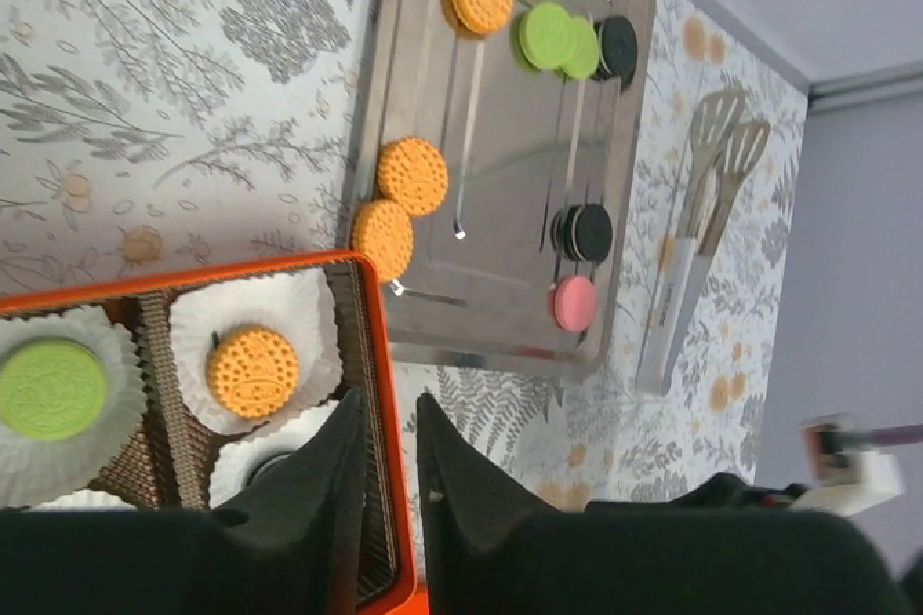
From the camera's view, which side of the gripper is the tan-orange cookie seen at (254, 370) on, left or right?
left
Which has less clearance from the photo's bottom edge, the orange cookie seen at (384, 235) or the tan-orange cookie seen at (254, 370)?
the tan-orange cookie
